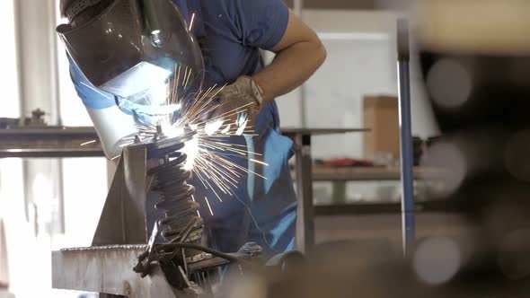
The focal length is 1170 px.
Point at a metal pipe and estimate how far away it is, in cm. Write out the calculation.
Location: (406, 137)
Endpoints: (402, 19), (408, 254)
Size in the image = sqrt((408 - 402)^2 + (254 - 19)^2) = 235 px
True size: about 75.9 cm
Depth = focal length * true size / size in the image = 1170 * 75.9 / 235 = 377.9 cm
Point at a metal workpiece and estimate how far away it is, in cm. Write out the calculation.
Location: (126, 202)
Endpoints: (116, 243), (138, 146)
Size in the image = sqrt((138 - 116)^2 + (243 - 146)^2) = 99 px
True size: about 21.2 cm
Depth = focal length * true size / size in the image = 1170 * 21.2 / 99 = 250.5 cm
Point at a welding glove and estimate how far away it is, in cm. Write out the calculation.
Location: (235, 108)
Endpoints: (211, 135), (255, 82)
Size in the image = sqrt((255 - 211)^2 + (135 - 82)^2) = 69 px
True size: about 17.1 cm
Depth = focal length * true size / size in the image = 1170 * 17.1 / 69 = 290.0 cm
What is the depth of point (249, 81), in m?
2.966
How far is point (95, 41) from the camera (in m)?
2.585
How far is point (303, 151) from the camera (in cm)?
477.9
